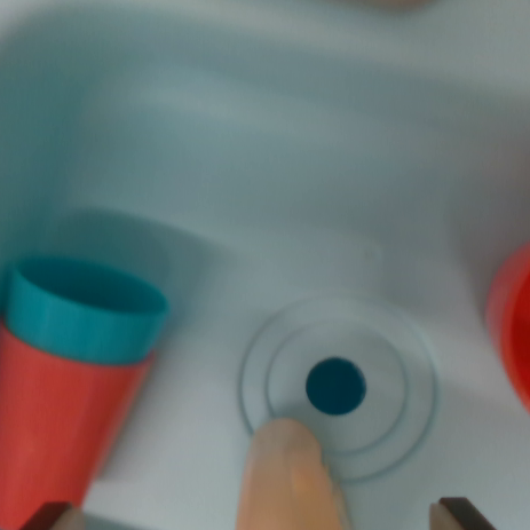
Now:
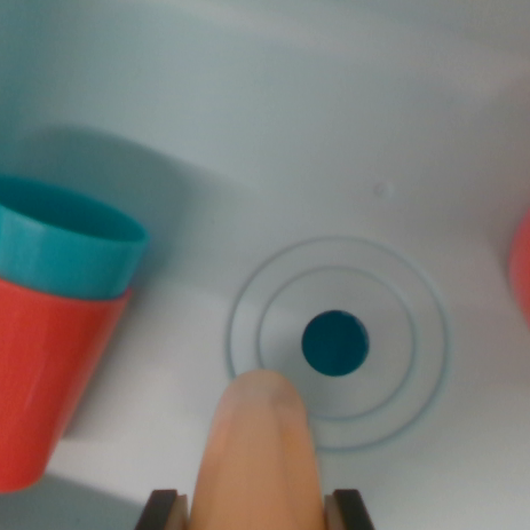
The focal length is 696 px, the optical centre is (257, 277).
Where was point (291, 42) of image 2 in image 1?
[285, 126]
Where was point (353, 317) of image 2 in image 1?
[350, 363]
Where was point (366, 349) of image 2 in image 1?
[364, 391]
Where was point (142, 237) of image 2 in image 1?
[164, 307]
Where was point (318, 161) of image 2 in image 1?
[314, 227]
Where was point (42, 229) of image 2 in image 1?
[78, 309]
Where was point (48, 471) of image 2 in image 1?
[84, 510]
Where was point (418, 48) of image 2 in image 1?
[397, 128]
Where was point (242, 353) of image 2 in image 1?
[253, 398]
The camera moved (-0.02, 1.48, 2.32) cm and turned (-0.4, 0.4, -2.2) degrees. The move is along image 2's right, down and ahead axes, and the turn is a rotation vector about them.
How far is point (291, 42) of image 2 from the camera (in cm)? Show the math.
Same point in image 1: (285, 126)
Lens distortion: small
With the camera's turn undone = (285, 126) rotated by (0.4, -0.4, 2.2) degrees = (286, 122)
Shift in y = 122 − 42 = 80 px
Pixels from centre = 122 − 277 = -155 px
Depth = (focal length × move down − pixels from centre × move ahead) ÷ shift = (696 × 1.48 − (-155) × 2.32) ÷ 80 = (1030.08 − (-359.6)) ÷ 80 = 1389.68 ÷ 80 = 17.4 cm
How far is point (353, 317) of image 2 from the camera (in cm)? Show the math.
Same point in image 1: (350, 363)
Lens distortion: small
With the camera's turn undone = (350, 363) rotated by (0.4, -0.4, 2.2) degrees = (342, 361)
Shift in y = 361 − 317 = 44 px
Pixels from centre = 361 − 277 = 84 px
Depth = (focal length × move down − pixels from centre × move ahead) ÷ shift = (696 × 1.48 − 84 × 2.32) ÷ 44 = (1030.08 − 194.88) ÷ 44 = 835.2 ÷ 44 = 19.0 cm
